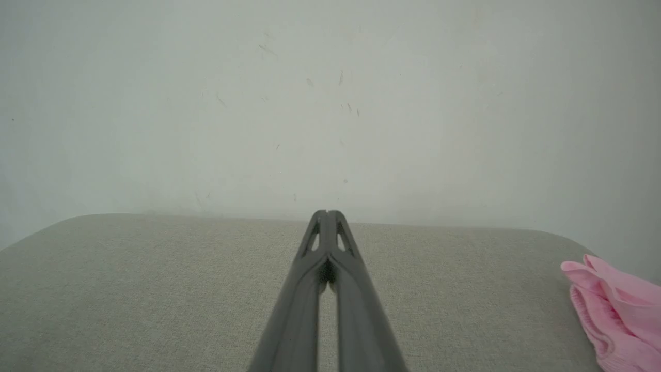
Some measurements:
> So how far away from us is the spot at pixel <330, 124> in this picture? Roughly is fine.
53cm
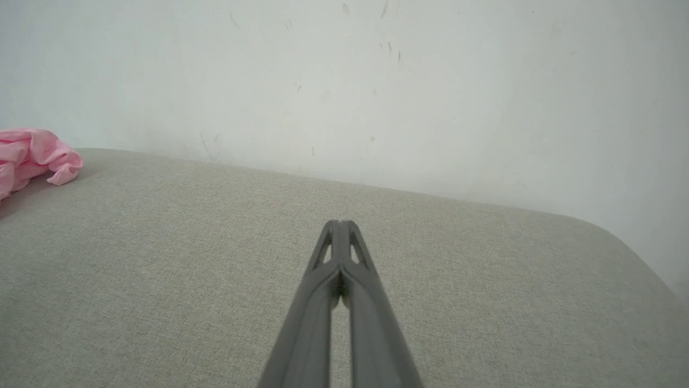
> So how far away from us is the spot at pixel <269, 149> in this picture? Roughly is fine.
61cm
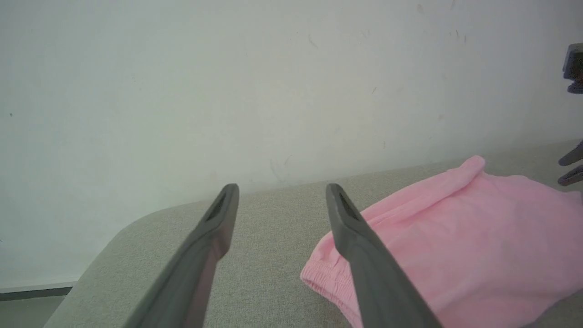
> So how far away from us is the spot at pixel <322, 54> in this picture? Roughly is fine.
42cm
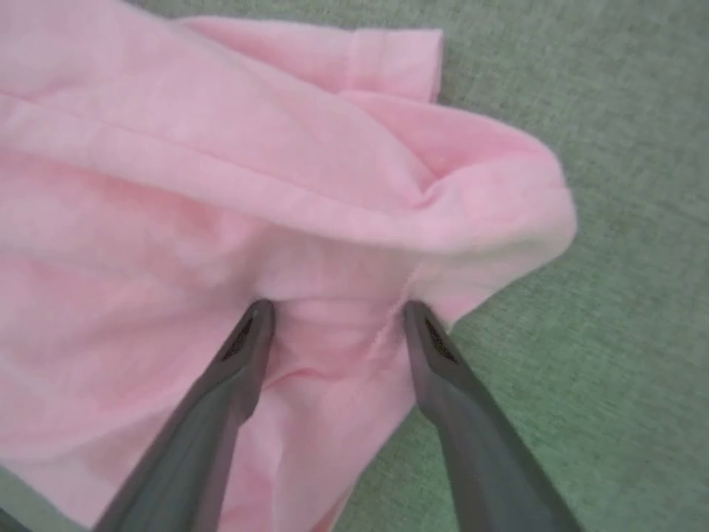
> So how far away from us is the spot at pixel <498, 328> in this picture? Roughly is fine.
10cm
